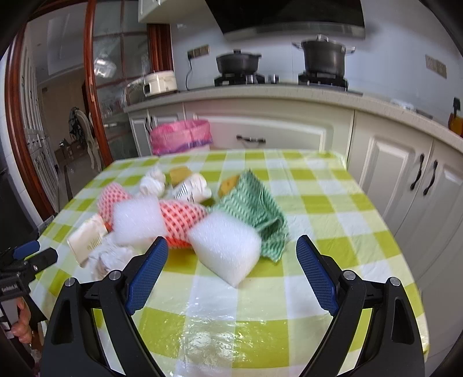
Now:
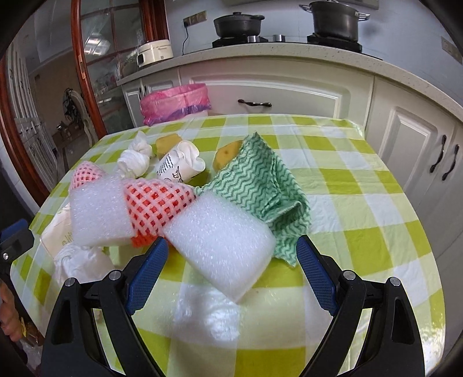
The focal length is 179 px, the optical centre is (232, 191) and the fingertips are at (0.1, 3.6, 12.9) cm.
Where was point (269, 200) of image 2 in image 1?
[258, 217]
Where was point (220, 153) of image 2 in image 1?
[223, 184]
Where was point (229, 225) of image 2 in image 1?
[231, 229]
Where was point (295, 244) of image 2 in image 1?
[277, 247]
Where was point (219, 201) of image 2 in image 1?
[224, 215]
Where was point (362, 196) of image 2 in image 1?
[334, 214]
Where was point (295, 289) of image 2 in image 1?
[277, 278]
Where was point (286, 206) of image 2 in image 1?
[270, 221]
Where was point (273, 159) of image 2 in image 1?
[261, 190]
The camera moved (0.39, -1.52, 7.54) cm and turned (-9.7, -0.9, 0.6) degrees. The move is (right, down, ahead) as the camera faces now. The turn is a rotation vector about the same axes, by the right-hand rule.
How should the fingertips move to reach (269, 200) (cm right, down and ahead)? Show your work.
Same point in image 1: (258, 217)
Lens distortion: small
Corrected for the turn = (258, 217) rotated by (9.7, 0.9, -0.6) degrees = (261, 186)
Shift in y = 186 - 200 = -14 px
Pixels from centre = 186 - 191 = -5 px
Depth = (focal length × move down - pixels from centre × move ahead) / shift = (179 × (-1.52) - (-5) × 7.54) / (-14) = (-272.08 - (-37.7)) / (-14) = -234.38 / (-14) = 16.7 cm
Right of the camera = (x - centre x) × depth / focal length = (269 - 232) × 16.7 / 179 = 3.5 cm
Down from the camera = (y - centre y) × depth / focal length = (200 - 191) × 16.7 / 179 = 0.8 cm
Offset = (right, down, depth) - fingertips = (3.5, 0.8, 16.7) - (0.1, 3.6, 12.9) = (3.4, -2.8, 3.8) cm
Between the fingers? no
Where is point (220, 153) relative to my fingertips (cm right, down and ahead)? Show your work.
Same point in image 1: (223, 184)
Lens distortion: small
Corrected for the turn = (223, 184) rotated by (9.7, 0.9, -0.6) degrees = (225, 153)
Shift in x = 225 - 220 = 5 px, too small to triangulate
Depth by eye ≈ 20.5 cm
Right of the camera ≈ -1.4 cm
Down from the camera ≈ -4.5 cm
Offset = (right, down, depth) - fingertips = (-1.4, -4.5, 20.5) - (0.1, 3.6, 12.9) = (-1.5, -8.1, 7.6) cm
Between the fingers? no
